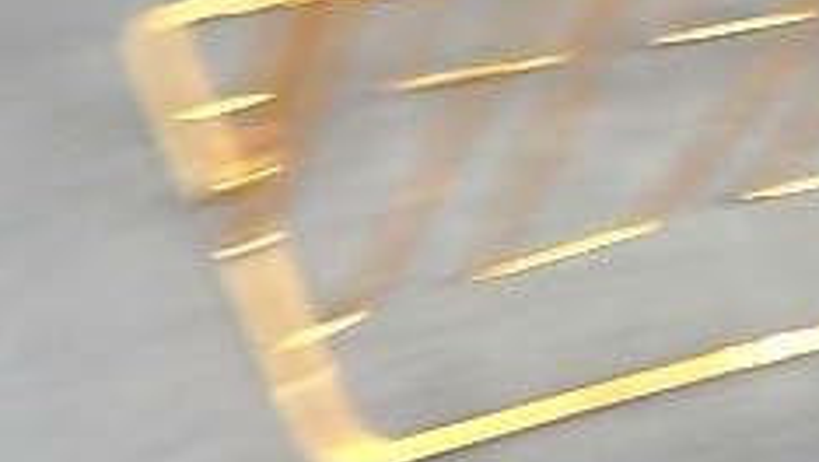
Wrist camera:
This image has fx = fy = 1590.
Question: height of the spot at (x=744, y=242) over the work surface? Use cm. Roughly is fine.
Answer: 0 cm.

